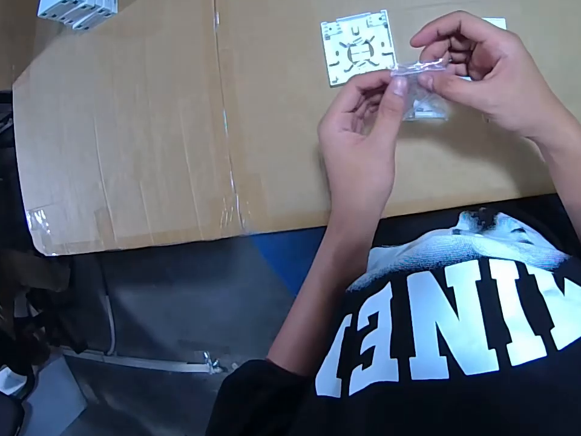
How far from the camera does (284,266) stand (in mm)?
619

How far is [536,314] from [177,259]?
1.434 metres

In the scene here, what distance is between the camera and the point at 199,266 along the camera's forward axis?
1.456 m

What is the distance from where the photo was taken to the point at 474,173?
42.2cm

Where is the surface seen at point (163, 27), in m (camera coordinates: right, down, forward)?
(-0.221, -0.289, 0.519)

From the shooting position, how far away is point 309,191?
0.506 meters

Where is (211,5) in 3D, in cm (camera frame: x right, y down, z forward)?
(-13.7, -30.8, 48.8)

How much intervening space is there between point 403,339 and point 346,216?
0.127m

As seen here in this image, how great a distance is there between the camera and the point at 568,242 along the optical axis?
353 millimetres

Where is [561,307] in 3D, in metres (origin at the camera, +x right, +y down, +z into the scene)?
(0.184, 0.068, 0.205)

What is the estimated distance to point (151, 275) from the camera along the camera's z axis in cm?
155.4

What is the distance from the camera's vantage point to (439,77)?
27.4cm

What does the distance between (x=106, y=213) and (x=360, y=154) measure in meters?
0.509

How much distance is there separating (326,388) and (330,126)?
0.716 feet

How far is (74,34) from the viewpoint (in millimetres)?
577

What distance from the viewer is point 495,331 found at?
0.221 m
